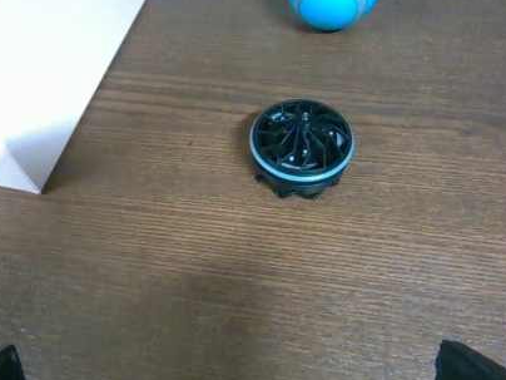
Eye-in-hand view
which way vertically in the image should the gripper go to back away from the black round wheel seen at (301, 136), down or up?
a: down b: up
a
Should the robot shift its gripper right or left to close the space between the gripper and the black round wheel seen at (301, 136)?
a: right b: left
a
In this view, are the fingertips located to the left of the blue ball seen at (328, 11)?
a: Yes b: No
a
